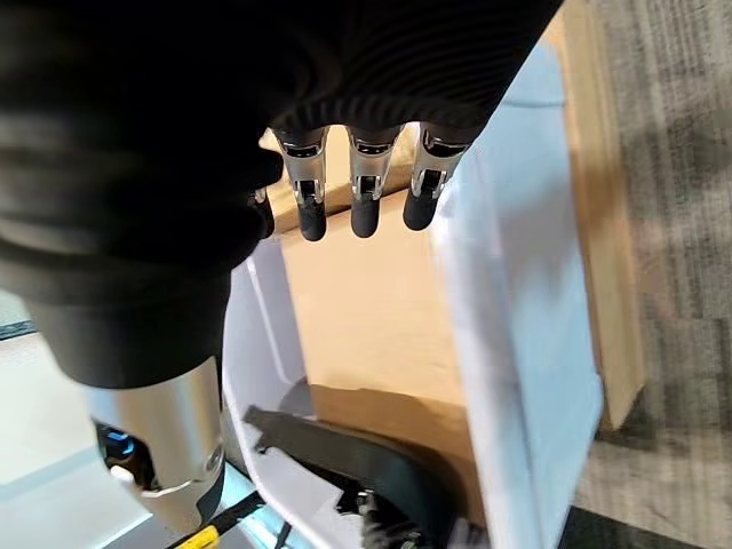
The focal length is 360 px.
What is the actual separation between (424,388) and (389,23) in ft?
1.074

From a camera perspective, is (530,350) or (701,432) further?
(701,432)

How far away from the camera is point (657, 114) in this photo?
1.479 feet

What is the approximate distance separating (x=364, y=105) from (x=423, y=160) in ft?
0.176

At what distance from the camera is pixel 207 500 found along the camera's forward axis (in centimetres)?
8.8

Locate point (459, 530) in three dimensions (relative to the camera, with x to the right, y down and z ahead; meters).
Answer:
(0.106, 0.228, 0.347)

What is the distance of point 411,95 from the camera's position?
2.87 inches

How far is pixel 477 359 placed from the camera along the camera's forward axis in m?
0.204

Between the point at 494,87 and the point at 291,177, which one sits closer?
the point at 494,87

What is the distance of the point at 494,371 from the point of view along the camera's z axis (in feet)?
0.668

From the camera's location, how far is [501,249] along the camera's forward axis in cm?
20.6

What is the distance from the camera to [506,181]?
0.782 feet

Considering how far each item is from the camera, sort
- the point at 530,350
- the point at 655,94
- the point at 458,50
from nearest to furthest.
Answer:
the point at 458,50, the point at 530,350, the point at 655,94

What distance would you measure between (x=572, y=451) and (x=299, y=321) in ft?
1.035

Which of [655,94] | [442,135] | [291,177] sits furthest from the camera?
[655,94]

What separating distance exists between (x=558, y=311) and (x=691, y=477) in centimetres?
46.5

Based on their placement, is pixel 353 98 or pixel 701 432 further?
pixel 701 432

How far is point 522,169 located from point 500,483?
21.2cm

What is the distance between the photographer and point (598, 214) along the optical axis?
0.419 meters

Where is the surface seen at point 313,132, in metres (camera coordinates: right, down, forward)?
(-0.010, -0.047, 0.107)

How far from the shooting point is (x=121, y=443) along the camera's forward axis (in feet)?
0.224

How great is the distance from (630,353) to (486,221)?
1.419ft

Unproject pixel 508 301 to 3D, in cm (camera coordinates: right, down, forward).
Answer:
(9.1, 0.5, 20.7)
